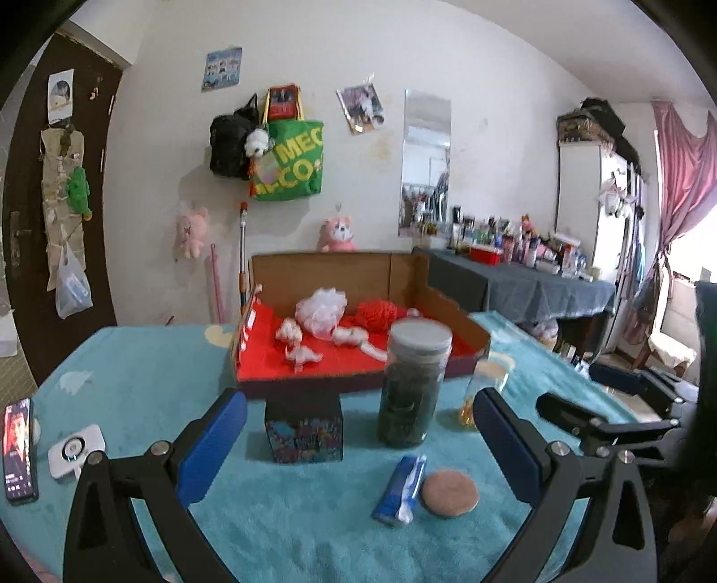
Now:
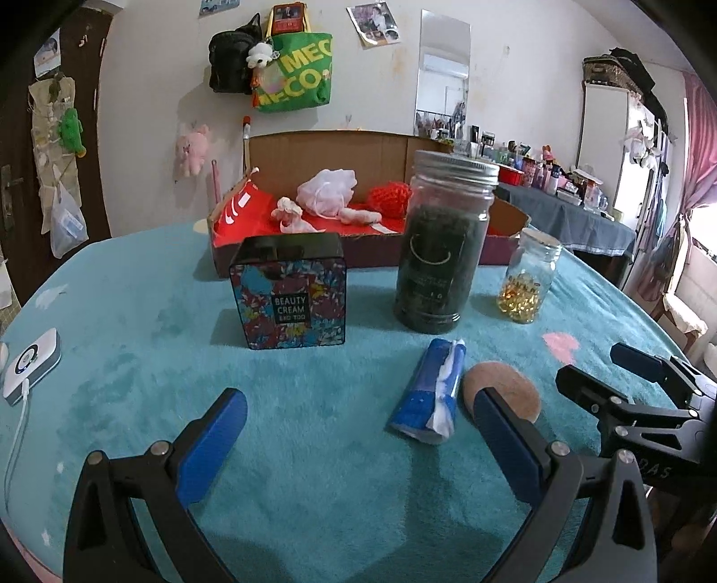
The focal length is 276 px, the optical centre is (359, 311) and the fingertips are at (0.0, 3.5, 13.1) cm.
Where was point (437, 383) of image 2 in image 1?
[403, 489]
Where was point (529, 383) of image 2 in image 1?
[471, 482]
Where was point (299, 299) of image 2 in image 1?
[312, 438]
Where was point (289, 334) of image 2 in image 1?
[304, 455]
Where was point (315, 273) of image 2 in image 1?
[322, 425]
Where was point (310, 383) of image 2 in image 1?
[321, 487]
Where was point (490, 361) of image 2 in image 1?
[444, 469]
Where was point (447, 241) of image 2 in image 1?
[412, 396]
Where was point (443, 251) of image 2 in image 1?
[409, 402]
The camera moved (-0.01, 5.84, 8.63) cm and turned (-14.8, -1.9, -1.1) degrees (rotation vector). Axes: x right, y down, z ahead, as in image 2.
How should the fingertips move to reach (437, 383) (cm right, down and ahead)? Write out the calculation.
Match in image 1: (403, 489)
Lens distortion: too large to triangulate
Depth ≈ 14.3 cm
Right of the camera ≈ 4.3 cm
Down from the camera ≈ 4.0 cm
From the fingertips = (right, down, depth) - fingertips = (4.3, 4.0, 14.3) - (0.0, 3.5, 13.1) = (4.3, 0.5, 1.2) cm
Between the fingers? maybe
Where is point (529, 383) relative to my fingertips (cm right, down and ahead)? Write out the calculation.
Match in image 1: (471, 482)
Lens distortion: noticeable, but triangulation still works here
Without the rotation = (471, 482) rotated by (14.8, 1.9, 1.1) degrees = (466, 399)
Disparity in x = 466 - 529 = -63 px
Pixels from centre = 466 - 359 = 107 px
Depth = (focal length · move right - pixels from centre · move ahead) / disparity = (276 · (-0.01) - 107 · 8.63) / (-63) = (-2.76 - 923.41) / (-63) = -926.17 / (-63) = 14.7 cm
Right of the camera ≈ 10.9 cm
Down from the camera ≈ 4.6 cm
From the fingertips = (right, down, depth) - fingertips = (10.9, 4.6, 14.7) - (0.0, 3.5, 13.1) = (10.9, 1.1, 1.6) cm
Between the fingers? no
